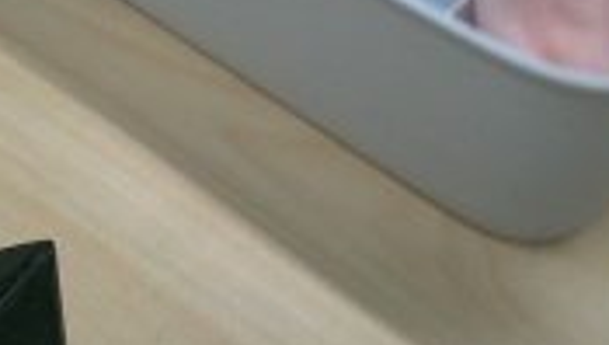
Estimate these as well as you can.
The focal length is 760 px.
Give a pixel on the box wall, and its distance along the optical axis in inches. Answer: <349, 47>, 7.8 in
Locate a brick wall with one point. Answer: Not visible
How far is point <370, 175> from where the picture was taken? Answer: Approx. 9.3 in
